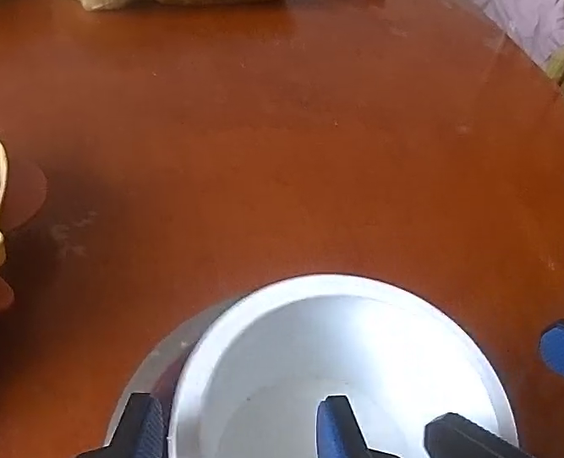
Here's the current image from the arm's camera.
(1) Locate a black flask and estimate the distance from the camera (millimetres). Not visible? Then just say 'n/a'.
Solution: n/a
(2) Pixel column 106, row 257 and pixel column 84, row 144: which of them is farther from the lens?
Solution: It would be pixel column 84, row 144.
(3) Work out how far pixel column 44, row 166 is from the camera's viewpoint.
Solution: Pixel column 44, row 166 sits about 265 mm away.
